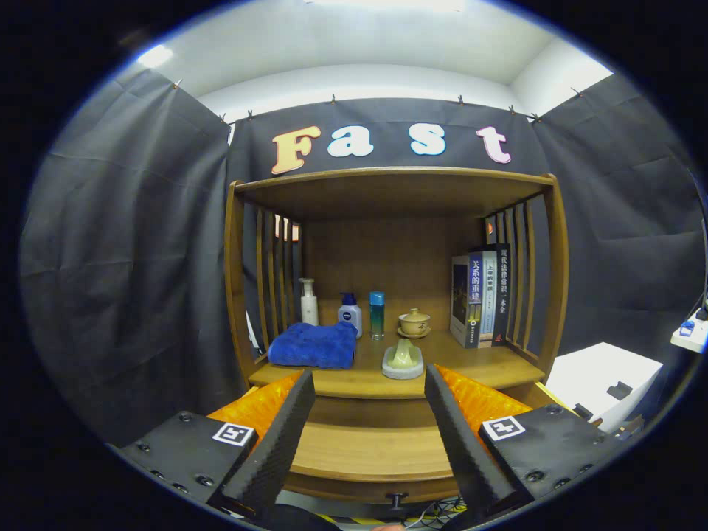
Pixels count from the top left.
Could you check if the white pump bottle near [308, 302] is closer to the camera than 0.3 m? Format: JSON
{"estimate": false}
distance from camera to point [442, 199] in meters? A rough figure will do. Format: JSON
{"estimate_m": 0.49}
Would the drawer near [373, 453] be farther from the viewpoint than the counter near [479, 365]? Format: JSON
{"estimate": false}
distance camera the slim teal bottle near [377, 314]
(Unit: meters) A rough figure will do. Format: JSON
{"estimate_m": 0.63}
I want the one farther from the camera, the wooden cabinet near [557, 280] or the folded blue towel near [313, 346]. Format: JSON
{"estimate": "folded blue towel"}
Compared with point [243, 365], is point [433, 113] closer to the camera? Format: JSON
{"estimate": false}
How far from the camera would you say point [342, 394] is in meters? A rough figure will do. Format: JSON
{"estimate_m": 0.34}
